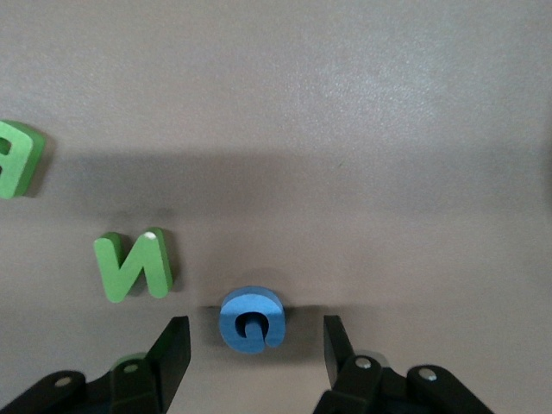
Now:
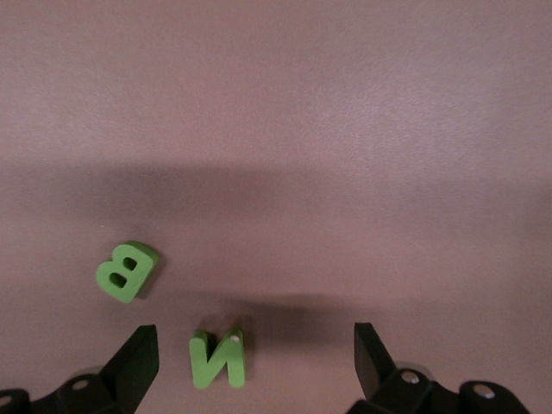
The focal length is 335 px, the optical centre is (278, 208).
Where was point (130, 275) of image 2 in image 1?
[6, 161]
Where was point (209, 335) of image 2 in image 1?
[121, 237]
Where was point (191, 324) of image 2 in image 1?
[98, 228]
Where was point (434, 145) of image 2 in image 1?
out of view
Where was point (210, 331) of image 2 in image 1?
[123, 233]
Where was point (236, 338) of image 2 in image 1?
[152, 235]
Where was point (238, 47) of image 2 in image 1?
out of view
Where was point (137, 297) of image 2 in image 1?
[25, 194]
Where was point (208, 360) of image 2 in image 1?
[120, 265]
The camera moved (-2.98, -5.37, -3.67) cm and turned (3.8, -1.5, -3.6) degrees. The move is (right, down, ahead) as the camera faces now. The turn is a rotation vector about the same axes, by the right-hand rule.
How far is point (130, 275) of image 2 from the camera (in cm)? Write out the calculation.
Same point in image 1: (6, 161)
Lens distortion: small
Without the rotation = (6, 161) rotated by (-3.8, 1.5, 3.6) degrees = (25, 168)
Shift in y = 168 - 275 = -107 px
Pixels from centre = 168 - 208 = -40 px
Depth = (focal length × move down - pixels from centre × move ahead) / shift = (335 × (-5.37) - (-40) × (-3.67)) / (-107) = (-1798.95 - 146.8) / (-107) = -1945.75 / (-107) = 18.2 cm
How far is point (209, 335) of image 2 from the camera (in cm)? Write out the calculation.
Same point in image 1: (121, 237)
Lens distortion: small
Without the rotation = (121, 237) rotated by (-3.8, 1.5, 3.6) degrees = (128, 249)
Shift in y = 249 - 335 = -86 px
Pixels from centre = 249 - 208 = 41 px
Depth = (focal length × move down - pixels from centre × move ahead) / shift = (335 × (-5.37) - 41 × (-3.67)) / (-86) = (-1798.95 - (-150.47)) / (-86) = -1648.48 / (-86) = 19.2 cm
